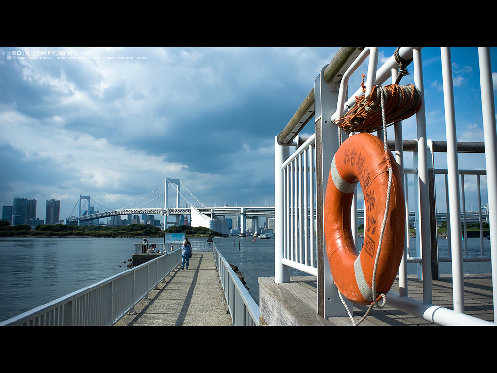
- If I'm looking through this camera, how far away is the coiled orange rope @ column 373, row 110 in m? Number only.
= 1.89
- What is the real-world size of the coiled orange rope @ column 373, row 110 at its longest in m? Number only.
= 0.37
